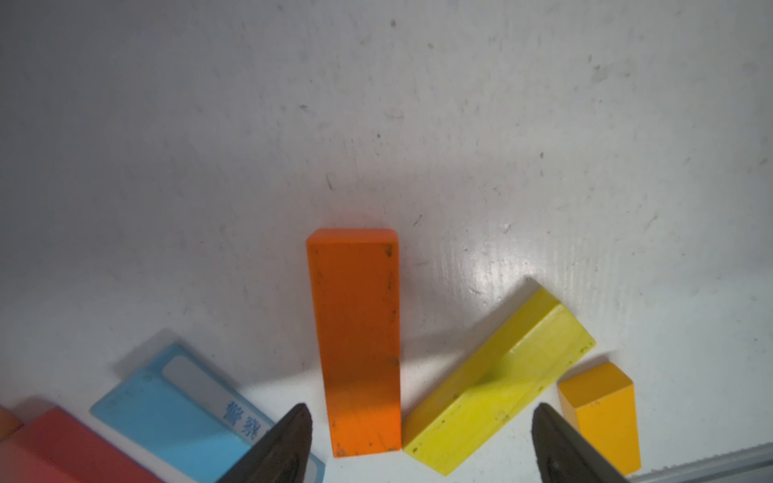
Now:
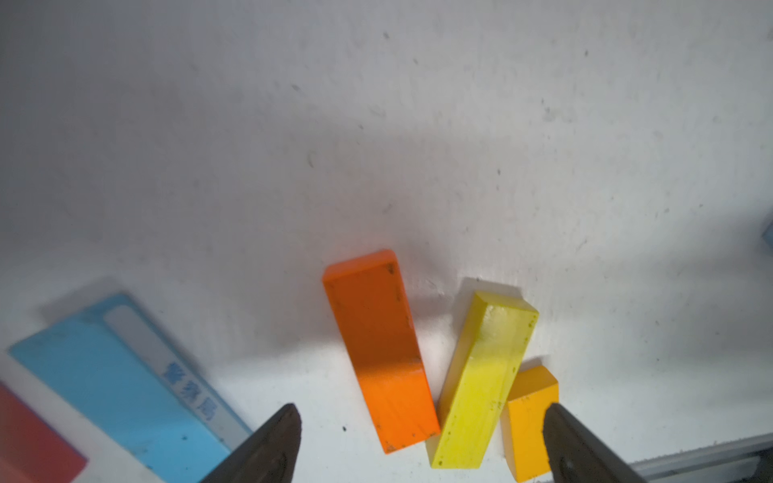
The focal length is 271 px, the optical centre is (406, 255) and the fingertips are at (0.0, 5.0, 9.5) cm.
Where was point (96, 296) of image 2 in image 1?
[155, 348]
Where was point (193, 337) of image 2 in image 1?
[244, 376]
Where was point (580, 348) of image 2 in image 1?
[656, 339]
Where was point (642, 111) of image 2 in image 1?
[727, 41]
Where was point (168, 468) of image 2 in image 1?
out of view
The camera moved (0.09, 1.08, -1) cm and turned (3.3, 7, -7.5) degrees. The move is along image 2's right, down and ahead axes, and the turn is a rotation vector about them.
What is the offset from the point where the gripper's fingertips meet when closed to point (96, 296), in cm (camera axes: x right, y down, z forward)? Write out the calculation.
Match in image 1: (155, 348)
Lens distortion: small, but non-square pixels can throw off triangulation
Depth by eye ≈ 10.0 cm
Right of the camera ≈ -11.5 cm
Down from the camera ≈ 1.4 cm
Offset = (right, down, depth) - fingertips = (-11.5, 1.4, 10.0) - (0.0, 5.0, 9.5) = (-11.5, -3.6, 0.5) cm
Would the fingertips close on that exact spot? no
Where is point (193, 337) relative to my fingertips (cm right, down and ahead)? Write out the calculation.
Match in image 1: (244, 376)
Lens distortion: small, but non-square pixels can throw off triangulation
Depth by eye ≈ 11.1 cm
Right of the camera ≈ -8.8 cm
Down from the camera ≈ 3.1 cm
Offset = (right, down, depth) - fingertips = (-8.8, 3.1, 11.1) - (0.0, 5.0, 9.5) = (-8.8, -1.9, 1.6) cm
Would the fingertips close on that exact spot? no
